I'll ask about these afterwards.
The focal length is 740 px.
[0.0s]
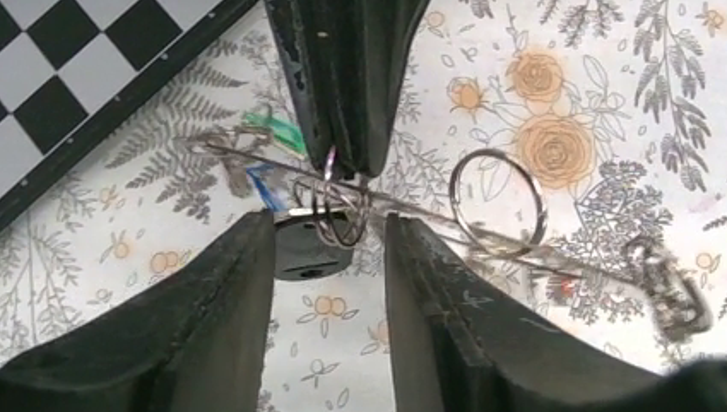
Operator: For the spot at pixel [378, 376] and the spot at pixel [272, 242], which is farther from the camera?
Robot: The spot at pixel [378, 376].
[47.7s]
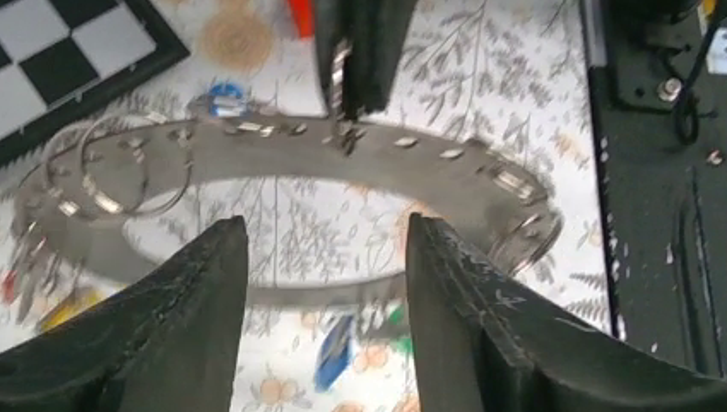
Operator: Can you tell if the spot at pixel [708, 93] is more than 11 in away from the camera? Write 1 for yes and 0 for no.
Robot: 1
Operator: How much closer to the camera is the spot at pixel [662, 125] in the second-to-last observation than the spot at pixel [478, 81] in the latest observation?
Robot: 3.7 in.
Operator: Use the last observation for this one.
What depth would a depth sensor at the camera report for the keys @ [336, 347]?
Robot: Approx. 16.3 in.
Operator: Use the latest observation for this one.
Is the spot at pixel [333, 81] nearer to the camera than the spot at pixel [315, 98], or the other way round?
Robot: The spot at pixel [333, 81].
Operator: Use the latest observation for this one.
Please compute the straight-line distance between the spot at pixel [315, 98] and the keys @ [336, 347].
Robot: Approx. 6.0 in.
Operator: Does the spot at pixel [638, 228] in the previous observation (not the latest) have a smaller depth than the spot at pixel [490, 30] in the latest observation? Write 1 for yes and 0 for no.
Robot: 1
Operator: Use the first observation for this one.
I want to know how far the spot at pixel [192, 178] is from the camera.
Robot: Approx. 16.4 in.
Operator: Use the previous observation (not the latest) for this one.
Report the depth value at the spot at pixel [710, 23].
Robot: Approx. 15.4 in.
